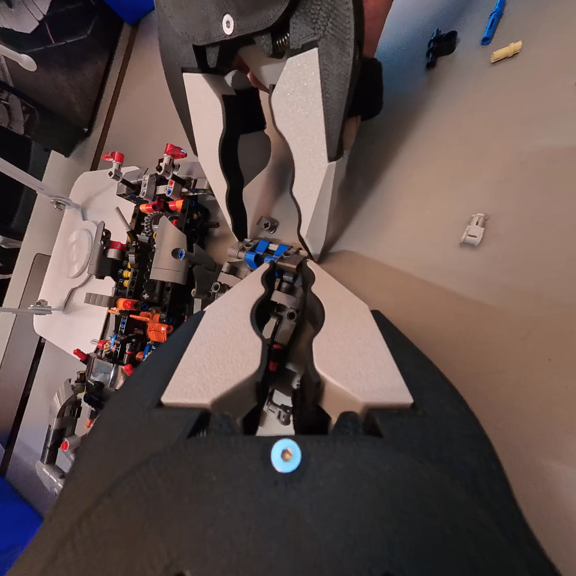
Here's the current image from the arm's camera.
For pixel (452, 515) and the large model located at (156, 265), which is farther from the camera?
The large model located at (156, 265)
Judging from the image, how far is the white plate located at (71, 249) from pixel (118, 134)?
0.163 m
What is the depth value of the white plate located at (71, 249)?
0.298 m
Which is nearer to us in this shot, pixel (118, 134) or pixel (493, 140)?
Pixel (493, 140)
Range to pixel (488, 180)?
0.130 m
Estimate the camera's range to pixel (232, 103).
0.127 m
Please compute the straight-line distance between pixel (232, 103) and the large model located at (156, 265).
0.110 m
